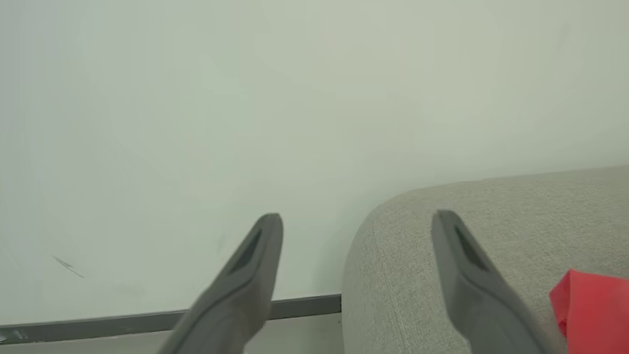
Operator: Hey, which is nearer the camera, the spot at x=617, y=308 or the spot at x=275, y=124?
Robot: The spot at x=617, y=308
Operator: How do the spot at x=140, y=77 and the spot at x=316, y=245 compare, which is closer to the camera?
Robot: The spot at x=140, y=77
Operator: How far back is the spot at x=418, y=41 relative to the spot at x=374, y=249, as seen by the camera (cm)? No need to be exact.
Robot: 10 cm
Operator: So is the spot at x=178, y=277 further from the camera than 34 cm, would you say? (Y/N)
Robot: Y
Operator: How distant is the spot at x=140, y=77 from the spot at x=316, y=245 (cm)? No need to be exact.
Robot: 34 cm
